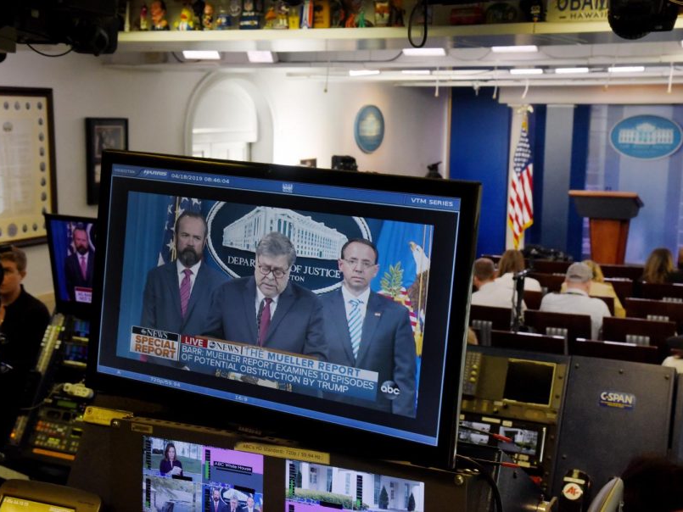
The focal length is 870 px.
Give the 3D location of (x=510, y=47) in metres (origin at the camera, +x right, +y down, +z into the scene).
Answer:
(1.12, -1.38, 5.79)

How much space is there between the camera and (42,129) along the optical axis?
22.7 ft

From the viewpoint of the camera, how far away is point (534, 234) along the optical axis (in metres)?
15.1

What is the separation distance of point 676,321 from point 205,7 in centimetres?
430

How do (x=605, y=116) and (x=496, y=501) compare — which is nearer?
(x=496, y=501)

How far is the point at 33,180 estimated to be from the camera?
685cm

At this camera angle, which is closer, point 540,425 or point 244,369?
point 244,369

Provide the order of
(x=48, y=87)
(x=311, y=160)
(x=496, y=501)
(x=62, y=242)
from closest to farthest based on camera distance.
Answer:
(x=496, y=501), (x=62, y=242), (x=48, y=87), (x=311, y=160)

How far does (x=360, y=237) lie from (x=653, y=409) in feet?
5.31

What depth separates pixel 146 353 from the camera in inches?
59.1

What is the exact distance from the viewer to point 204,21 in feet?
19.8

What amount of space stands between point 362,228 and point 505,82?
10.9 m

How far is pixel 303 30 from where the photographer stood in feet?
18.7

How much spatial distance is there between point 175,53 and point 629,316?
174 inches

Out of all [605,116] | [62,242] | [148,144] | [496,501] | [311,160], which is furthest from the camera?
[605,116]

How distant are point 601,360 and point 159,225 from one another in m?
1.65

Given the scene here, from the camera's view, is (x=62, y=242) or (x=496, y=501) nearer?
(x=496, y=501)

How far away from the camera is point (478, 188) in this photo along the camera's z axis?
1227 millimetres

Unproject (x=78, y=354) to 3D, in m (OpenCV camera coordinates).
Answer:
(-1.05, 0.39, 3.46)

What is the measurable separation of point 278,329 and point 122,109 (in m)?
6.91

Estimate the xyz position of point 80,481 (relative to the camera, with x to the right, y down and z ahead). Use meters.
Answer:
(-0.49, 0.42, 1.63)

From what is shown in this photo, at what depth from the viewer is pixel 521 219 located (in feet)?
42.0

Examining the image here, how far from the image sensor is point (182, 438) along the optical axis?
1.47m
